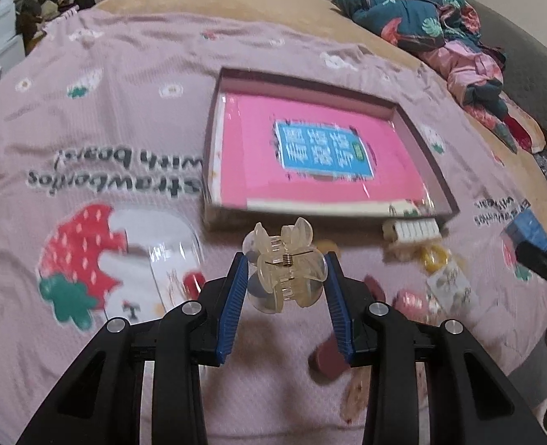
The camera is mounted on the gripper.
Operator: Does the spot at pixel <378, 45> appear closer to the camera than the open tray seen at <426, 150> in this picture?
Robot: No
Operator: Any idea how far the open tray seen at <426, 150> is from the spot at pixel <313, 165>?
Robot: 0.190 meters
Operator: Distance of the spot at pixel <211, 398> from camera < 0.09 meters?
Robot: No
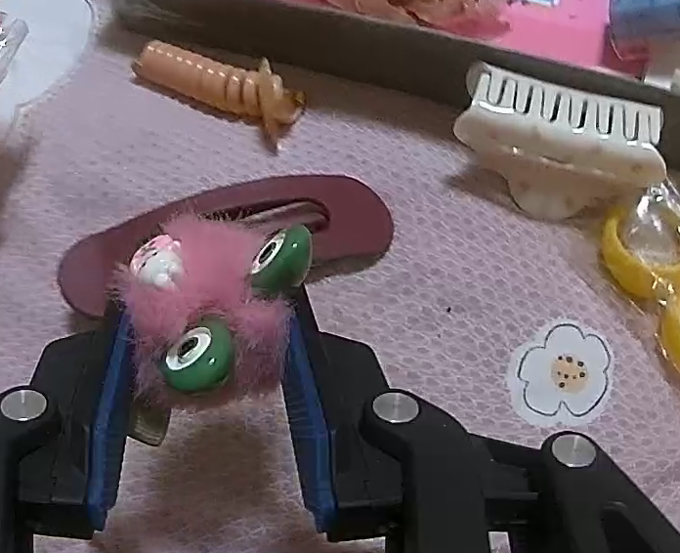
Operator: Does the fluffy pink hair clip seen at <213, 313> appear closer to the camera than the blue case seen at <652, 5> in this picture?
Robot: Yes
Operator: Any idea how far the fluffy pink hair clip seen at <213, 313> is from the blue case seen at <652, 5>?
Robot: 0.218 meters
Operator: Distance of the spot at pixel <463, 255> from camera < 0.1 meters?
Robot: No
